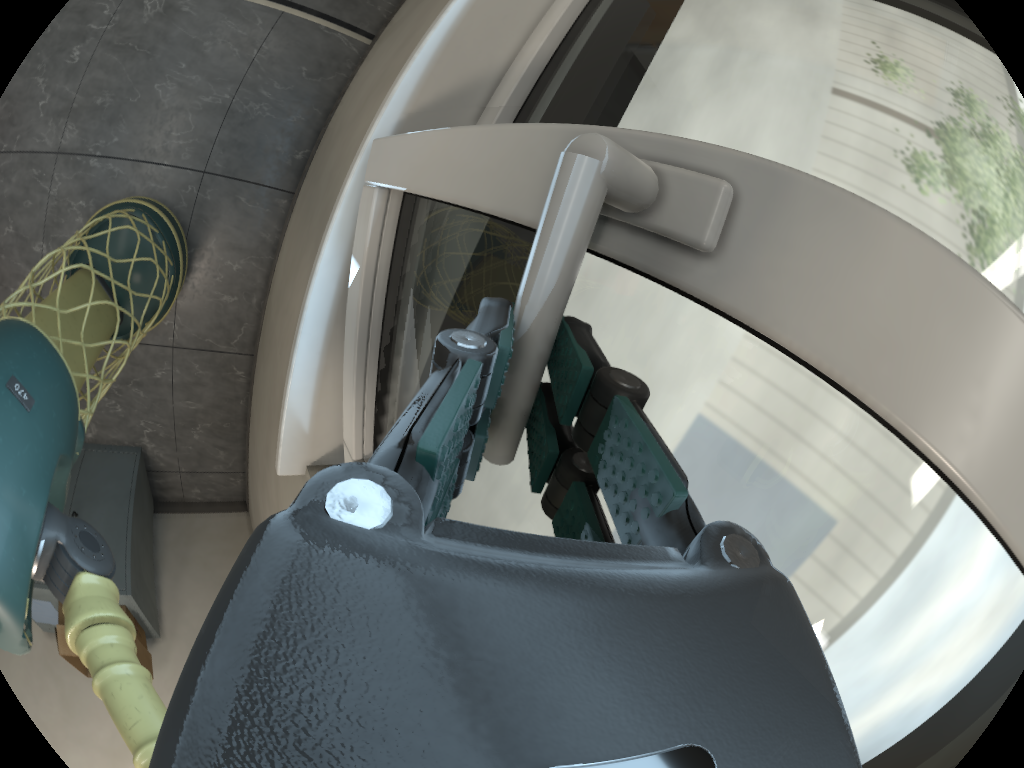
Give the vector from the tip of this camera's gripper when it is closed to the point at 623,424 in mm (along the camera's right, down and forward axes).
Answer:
(22, 8, -53)

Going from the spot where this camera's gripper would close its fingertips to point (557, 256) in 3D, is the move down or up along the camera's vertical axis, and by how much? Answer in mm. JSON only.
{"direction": "up", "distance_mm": 39}

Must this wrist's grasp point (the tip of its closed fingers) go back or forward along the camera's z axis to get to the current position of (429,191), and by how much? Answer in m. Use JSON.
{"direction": "forward", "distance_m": 0.120}

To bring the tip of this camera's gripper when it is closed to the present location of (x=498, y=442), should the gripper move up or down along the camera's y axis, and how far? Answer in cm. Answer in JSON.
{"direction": "down", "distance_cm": 2.3}

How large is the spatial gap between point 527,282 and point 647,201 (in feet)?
0.178

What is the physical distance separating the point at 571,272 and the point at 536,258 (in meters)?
0.012

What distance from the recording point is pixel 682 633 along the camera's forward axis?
0.029 m

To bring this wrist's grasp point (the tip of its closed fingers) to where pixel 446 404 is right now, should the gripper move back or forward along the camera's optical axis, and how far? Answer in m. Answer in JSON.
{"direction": "back", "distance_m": 0.067}

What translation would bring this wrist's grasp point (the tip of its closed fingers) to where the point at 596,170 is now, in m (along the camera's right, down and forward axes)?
(0.021, -0.063, -0.040)

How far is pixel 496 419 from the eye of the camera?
5.36 inches

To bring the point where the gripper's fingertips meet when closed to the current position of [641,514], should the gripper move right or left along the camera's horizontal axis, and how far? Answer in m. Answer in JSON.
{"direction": "right", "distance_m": 0.022}

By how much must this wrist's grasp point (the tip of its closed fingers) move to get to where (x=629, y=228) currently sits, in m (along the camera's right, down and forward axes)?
(0.045, -0.065, 0.002)

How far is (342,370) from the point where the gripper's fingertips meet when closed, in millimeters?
514

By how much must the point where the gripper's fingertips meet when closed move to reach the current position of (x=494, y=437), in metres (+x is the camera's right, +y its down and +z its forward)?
(-0.010, 0.021, 0.011)

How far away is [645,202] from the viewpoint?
10.8 cm

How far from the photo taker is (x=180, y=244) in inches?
33.66

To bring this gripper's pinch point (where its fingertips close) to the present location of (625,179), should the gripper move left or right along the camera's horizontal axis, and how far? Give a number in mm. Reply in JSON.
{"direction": "right", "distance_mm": 32}

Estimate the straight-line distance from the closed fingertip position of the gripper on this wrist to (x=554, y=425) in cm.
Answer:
2.0

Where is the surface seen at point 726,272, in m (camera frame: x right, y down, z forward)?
(0.076, -0.039, 0.105)

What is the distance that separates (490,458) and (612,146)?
125 millimetres
